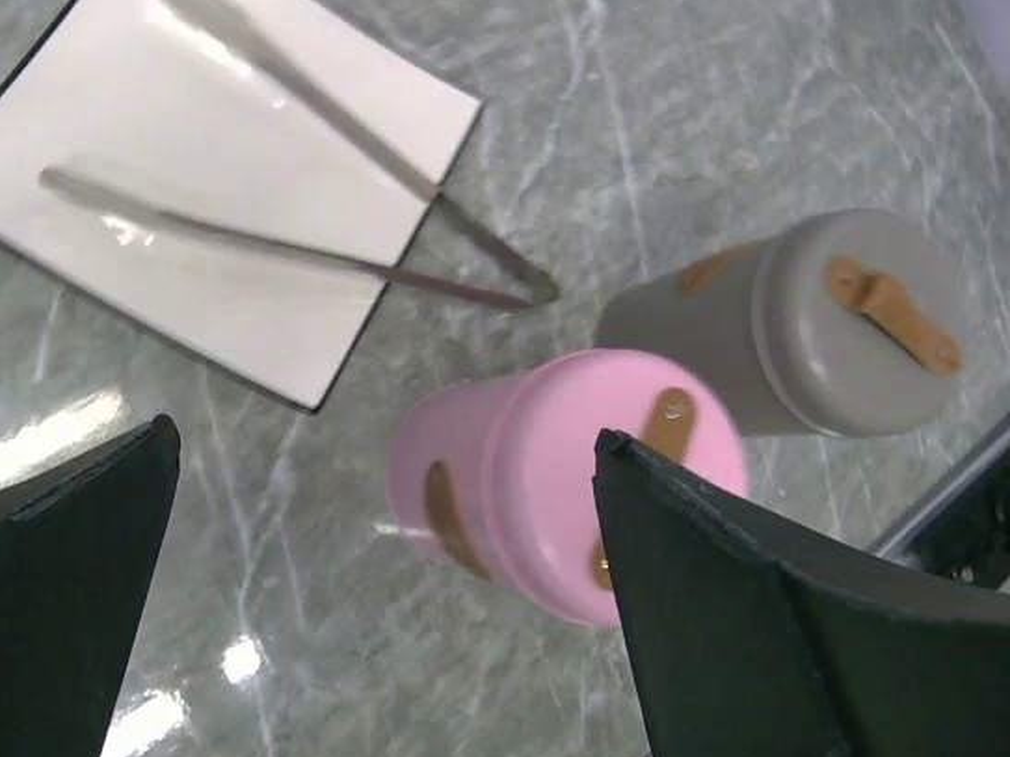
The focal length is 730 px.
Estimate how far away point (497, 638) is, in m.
0.419
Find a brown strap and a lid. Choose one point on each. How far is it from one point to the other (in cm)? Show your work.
Brown strap: at (875, 294), depth: about 31.1 cm
Lid: at (843, 372), depth: about 31.8 cm
Difference across the image: about 3.5 cm
Depth difference = 31.8 - 31.1 = 0.7 cm
Total distance = sqrt(difference across the image^2 + depth difference^2) = sqrt(3.5^2 + 0.7^2) = 3.6 cm
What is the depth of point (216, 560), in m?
0.375
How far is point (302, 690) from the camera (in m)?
0.380
